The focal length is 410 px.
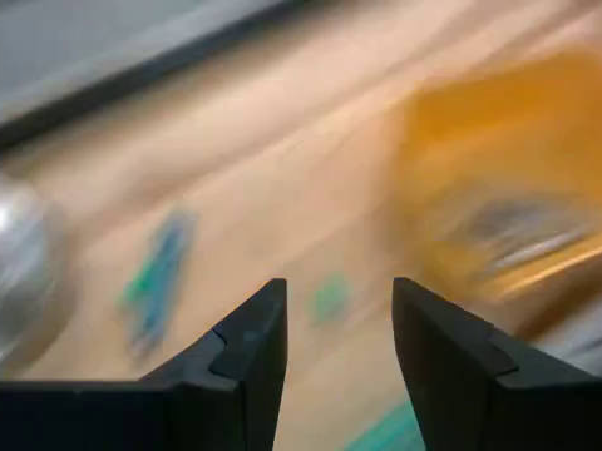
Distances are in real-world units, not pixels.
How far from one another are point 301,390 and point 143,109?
25.8cm

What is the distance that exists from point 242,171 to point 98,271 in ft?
0.428

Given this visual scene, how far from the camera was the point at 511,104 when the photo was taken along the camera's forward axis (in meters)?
0.345

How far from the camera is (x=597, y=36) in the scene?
0.430 meters

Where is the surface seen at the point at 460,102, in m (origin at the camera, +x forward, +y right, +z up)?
(0.322, 0.128, 0.099)

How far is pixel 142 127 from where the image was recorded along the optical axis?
0.337m

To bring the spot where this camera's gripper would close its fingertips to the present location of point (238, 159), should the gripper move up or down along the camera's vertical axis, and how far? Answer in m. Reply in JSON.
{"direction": "up", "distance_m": 0.074}

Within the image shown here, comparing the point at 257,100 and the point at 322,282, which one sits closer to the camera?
the point at 322,282

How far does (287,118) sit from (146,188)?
132 mm

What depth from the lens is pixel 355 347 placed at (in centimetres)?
28.8

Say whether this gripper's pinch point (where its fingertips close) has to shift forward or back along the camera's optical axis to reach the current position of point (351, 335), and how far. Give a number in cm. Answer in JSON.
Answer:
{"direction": "forward", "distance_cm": 18.1}

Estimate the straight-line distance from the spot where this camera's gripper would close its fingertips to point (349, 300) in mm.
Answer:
196

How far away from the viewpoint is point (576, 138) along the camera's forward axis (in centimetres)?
34.9

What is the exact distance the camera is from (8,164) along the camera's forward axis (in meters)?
0.312

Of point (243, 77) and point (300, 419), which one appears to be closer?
point (300, 419)

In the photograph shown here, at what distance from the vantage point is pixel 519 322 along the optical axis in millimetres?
305

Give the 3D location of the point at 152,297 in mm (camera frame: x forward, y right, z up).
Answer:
(287, -105, -51)

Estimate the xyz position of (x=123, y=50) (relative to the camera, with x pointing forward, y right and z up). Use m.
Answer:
(0.360, -0.157, 0.155)

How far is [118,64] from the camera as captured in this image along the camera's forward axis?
1.117ft

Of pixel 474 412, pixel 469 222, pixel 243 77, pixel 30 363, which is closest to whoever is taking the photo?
pixel 474 412

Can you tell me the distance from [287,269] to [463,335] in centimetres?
23.5

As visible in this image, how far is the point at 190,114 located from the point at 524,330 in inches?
12.53

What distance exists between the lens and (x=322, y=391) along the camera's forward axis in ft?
0.901

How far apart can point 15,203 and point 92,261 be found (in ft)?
0.235

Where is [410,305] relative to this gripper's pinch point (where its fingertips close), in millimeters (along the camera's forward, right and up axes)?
(-20, 13, 2)

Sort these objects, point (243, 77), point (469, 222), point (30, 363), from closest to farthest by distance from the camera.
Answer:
point (30, 363)
point (469, 222)
point (243, 77)

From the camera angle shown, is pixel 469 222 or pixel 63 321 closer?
pixel 63 321
